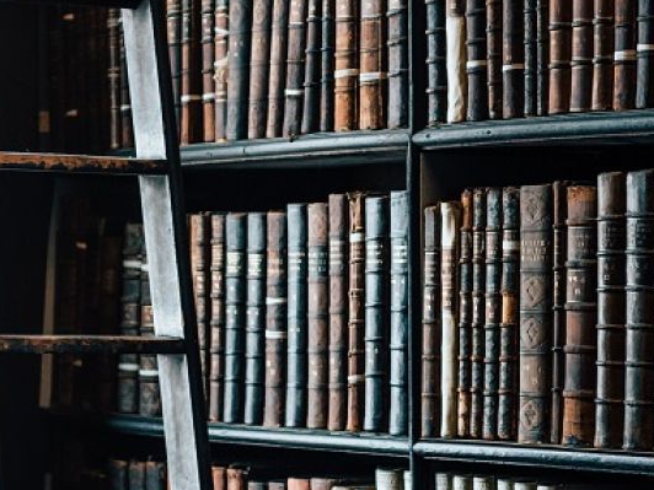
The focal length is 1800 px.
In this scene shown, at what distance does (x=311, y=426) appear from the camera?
104 inches

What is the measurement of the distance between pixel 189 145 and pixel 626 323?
2.75ft

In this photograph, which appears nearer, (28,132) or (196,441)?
(196,441)

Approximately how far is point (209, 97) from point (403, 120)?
0.41 m

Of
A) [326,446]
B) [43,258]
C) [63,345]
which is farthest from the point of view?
[43,258]

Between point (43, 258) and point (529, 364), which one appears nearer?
point (529, 364)

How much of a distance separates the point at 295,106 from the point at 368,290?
31 cm

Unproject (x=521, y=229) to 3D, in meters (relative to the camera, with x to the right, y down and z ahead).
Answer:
(0.26, -0.02, 2.39)

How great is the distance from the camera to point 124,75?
2.94 metres

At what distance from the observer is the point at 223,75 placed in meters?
2.79

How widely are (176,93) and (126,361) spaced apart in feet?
1.45

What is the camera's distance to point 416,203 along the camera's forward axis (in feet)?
8.24

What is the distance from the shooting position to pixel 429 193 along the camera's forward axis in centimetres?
252

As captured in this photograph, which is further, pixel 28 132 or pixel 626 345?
pixel 28 132

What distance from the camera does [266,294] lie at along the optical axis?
2.72 m

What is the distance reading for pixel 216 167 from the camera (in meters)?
2.82

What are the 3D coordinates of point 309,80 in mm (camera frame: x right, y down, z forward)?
(-26, -243, 2656)

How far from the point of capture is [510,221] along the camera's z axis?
2405 millimetres

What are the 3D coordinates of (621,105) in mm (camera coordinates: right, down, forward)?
(376, -179, 2292)

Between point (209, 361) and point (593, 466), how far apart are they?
2.41ft

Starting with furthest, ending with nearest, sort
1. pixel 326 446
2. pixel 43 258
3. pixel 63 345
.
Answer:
pixel 43 258
pixel 326 446
pixel 63 345

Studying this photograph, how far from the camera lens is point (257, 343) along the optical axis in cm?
272

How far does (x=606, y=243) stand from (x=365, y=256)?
42 centimetres
